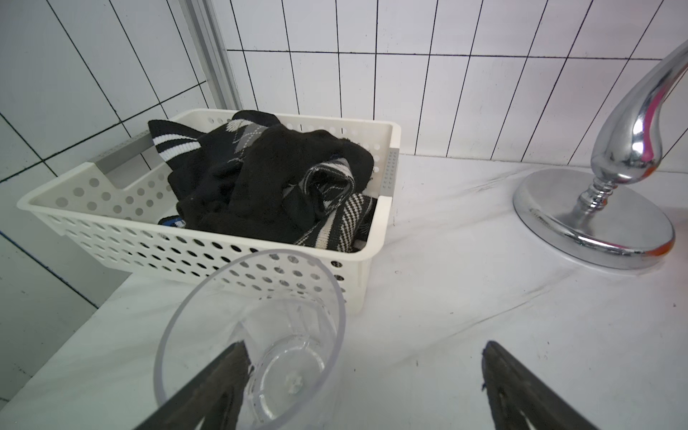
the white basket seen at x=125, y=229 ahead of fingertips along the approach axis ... 4.0 inches
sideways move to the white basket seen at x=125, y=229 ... left by 7.1 inches
